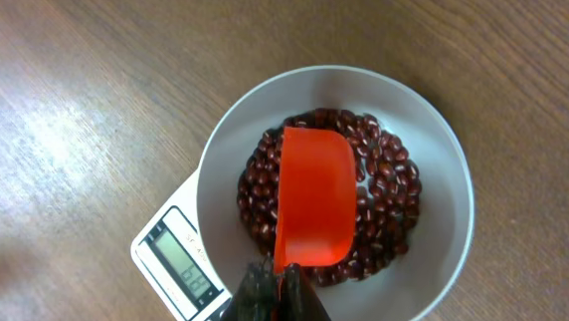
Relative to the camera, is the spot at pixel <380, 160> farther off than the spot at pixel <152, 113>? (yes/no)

No

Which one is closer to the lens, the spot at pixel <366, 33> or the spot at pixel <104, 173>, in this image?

The spot at pixel <366, 33>

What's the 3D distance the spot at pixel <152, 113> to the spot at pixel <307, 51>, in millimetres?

133 mm

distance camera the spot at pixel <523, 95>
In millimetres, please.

199 mm

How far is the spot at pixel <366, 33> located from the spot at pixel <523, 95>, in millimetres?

105 mm

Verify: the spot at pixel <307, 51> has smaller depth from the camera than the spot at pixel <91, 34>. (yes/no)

Yes

